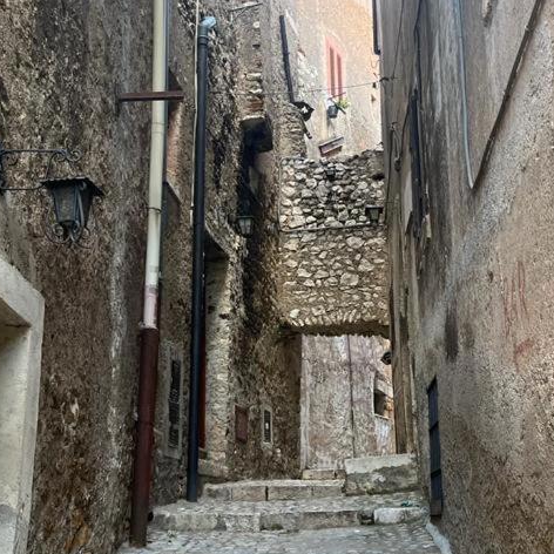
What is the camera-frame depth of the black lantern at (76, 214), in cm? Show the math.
Edges: (72, 177), (72, 243)
True size parallel to the image plane ~ 30.1 cm
Size in the image = 243 - 177 = 66 px
Focal length ~ 800 px
Distance = focal length * true size / size in the image = 800 * 30.1 / 66 = 364.8 cm
